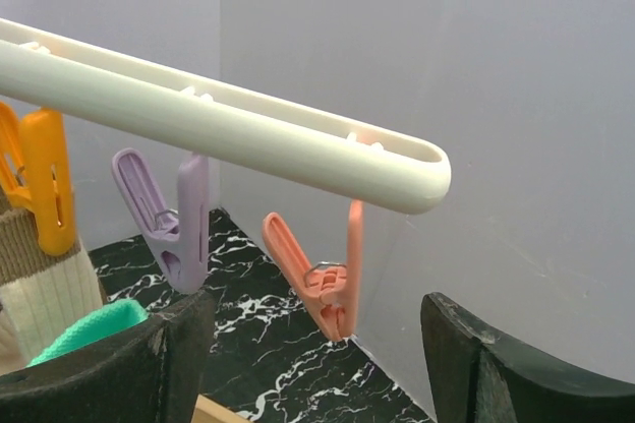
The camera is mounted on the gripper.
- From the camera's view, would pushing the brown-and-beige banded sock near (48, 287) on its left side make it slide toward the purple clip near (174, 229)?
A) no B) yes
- B
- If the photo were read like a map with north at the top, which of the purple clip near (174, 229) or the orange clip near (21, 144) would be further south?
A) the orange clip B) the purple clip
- B
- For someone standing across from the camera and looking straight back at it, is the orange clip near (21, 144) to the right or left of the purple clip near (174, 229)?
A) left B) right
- B
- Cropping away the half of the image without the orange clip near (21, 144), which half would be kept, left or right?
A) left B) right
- A
